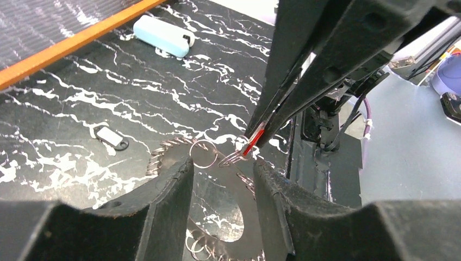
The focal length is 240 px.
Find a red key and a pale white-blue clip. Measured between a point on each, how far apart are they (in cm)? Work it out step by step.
Red key: at (253, 142), depth ~ 15.1 cm
Pale white-blue clip: at (163, 36), depth ~ 41.4 cm
Offset across the image ~ 21.9 cm
Depth offset = 41.4 - 15.1 = 26.3 cm
Distance = sqrt(offset across the image**2 + depth offset**2) = sqrt(21.9**2 + 26.3**2) = 34.2 cm
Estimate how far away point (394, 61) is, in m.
0.628
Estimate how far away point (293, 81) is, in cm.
13.1
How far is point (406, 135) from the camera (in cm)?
47.8
